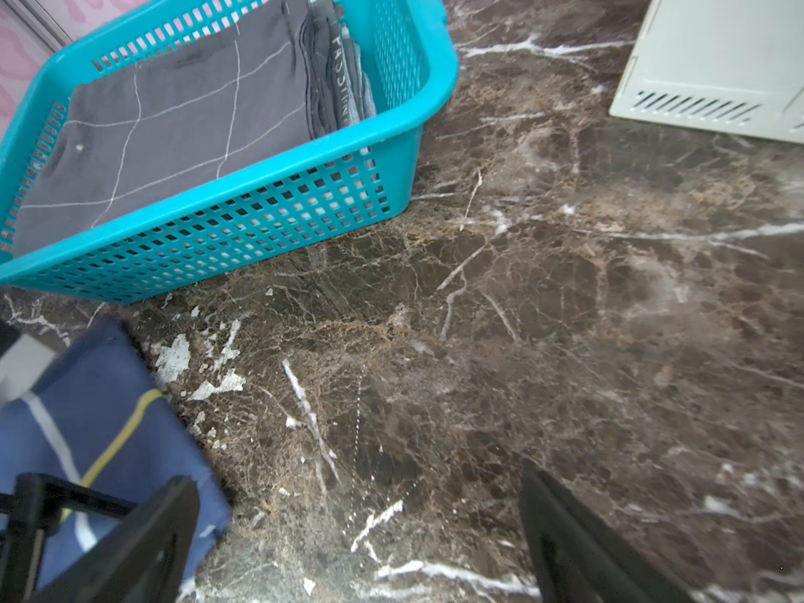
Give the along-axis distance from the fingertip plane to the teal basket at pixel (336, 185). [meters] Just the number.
0.153
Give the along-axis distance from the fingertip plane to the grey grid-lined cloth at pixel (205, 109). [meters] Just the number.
0.244
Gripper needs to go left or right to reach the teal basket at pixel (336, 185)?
left
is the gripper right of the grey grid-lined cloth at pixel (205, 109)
yes
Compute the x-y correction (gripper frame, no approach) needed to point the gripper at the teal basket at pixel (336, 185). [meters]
left by 0.013, up by 0.055
